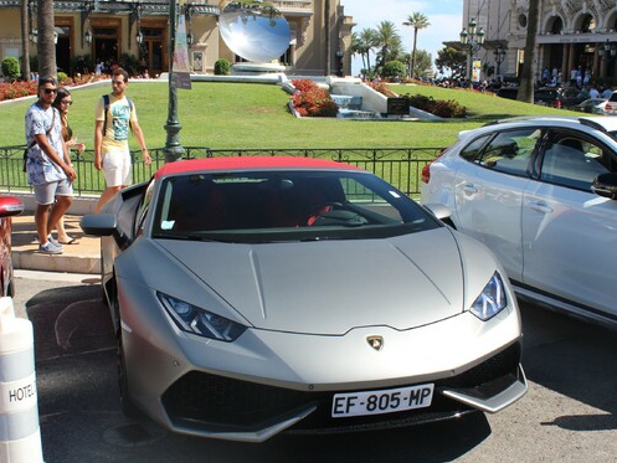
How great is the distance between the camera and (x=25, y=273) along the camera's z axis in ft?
27.3

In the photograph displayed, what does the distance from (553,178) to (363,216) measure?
177cm

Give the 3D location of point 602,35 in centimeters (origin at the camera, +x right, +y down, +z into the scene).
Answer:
(2363, -1575, 6414)

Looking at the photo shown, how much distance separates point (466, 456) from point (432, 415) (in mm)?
434

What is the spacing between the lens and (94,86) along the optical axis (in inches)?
1343

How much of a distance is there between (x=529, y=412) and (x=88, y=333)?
3399mm

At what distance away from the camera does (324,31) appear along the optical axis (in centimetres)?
6125

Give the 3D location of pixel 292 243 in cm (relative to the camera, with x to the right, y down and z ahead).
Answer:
(-9, 7, 444)

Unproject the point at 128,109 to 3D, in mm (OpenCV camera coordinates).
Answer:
(-2038, -1377, 9130)

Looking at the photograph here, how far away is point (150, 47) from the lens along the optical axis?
5895 cm

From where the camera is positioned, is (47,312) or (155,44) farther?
(155,44)

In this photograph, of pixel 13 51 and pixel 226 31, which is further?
pixel 13 51

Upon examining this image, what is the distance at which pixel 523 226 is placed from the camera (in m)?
6.09

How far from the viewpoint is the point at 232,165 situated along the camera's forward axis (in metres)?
5.45

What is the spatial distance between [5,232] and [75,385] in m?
1.89

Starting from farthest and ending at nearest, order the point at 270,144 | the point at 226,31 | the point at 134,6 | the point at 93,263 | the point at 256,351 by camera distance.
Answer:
the point at 134,6
the point at 226,31
the point at 270,144
the point at 93,263
the point at 256,351

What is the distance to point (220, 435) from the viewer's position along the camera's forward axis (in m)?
3.60

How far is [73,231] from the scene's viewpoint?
33.3ft

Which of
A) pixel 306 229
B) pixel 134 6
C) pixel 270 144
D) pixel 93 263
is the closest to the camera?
pixel 306 229

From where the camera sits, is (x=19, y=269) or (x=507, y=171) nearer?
(x=507, y=171)

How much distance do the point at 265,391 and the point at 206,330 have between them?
0.40m

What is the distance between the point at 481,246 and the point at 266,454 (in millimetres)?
1765

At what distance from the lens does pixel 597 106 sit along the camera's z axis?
1575 inches
